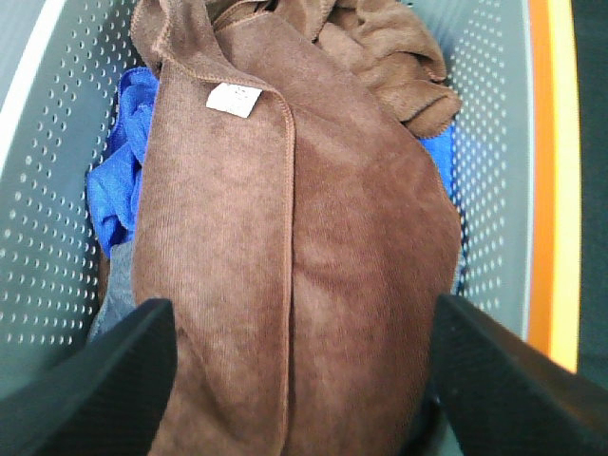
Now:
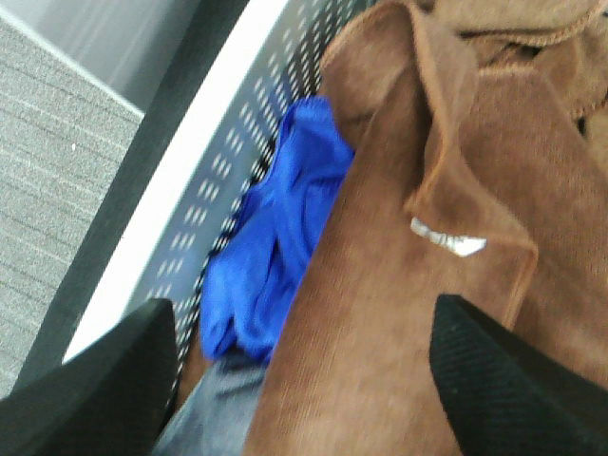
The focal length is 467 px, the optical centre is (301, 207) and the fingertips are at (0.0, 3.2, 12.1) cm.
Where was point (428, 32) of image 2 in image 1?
out of view
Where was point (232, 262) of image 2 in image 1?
[104, 173]
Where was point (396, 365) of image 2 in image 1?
[222, 194]
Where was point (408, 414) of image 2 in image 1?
[239, 222]
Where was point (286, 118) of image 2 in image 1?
[121, 81]
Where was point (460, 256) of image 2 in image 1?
[248, 121]
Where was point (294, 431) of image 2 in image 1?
[155, 240]
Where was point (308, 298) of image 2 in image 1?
[148, 162]
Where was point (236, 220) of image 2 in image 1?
[106, 156]
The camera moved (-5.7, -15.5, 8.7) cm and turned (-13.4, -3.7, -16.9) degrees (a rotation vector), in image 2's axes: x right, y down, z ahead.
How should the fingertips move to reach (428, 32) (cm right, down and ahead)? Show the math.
Match in image 1: out of view, so can't triangulate
Depth ~ 16.4 cm
Right of the camera = (x - centre x) * depth / focal length = (428 - 301) * 16.4 / 467 = 4.5 cm
Down from the camera = (y - centre y) * depth / focal length = (32 - 207) * 16.4 / 467 = -6.1 cm
Offset = (right, down, depth) - fingertips = (4.5, -6.1, 16.4) - (0.0, 3.2, 12.1) = (4.5, -9.3, 4.3) cm
Would the fingertips close on that exact spot? no
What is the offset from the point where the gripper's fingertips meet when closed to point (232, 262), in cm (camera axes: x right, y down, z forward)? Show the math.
Match in image 1: (104, 173)
Lens distortion: small
Without the rotation = (104, 173) rotated by (13.4, 3.7, 16.9) degrees = (163, 8)
Parallax in y = 8 - 262 = -254 px
Pixels from centre = 8 - 207 = -199 px
Depth = (focal length * move down - pixels from centre * move ahead) / parallax = (467 * (-15.5) - (-199) * 8.7) / (-254) = (-7238.5 - (-1731.3)) / (-254) = -5507.2 / (-254) = 21.7 cm
Right of the camera = (x - centre x) * depth / focal length = (232 - 301) * 21.7 / 467 = -3.2 cm
Down from the camera = (y - centre y) * depth / focal length = (262 - 207) * 21.7 / 467 = 2.6 cm
Offset = (right, down, depth) - fingertips = (-3.2, 2.6, 21.7) - (0.0, 3.2, 12.1) = (-3.2, -0.6, 9.6) cm
Would the fingertips close on that exact spot? no
